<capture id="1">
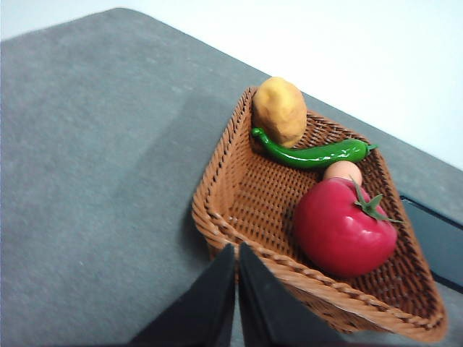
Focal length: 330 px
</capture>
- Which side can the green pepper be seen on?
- Right.
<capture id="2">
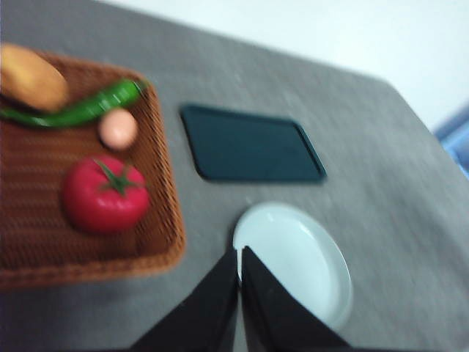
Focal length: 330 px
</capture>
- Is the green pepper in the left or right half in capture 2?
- Left.
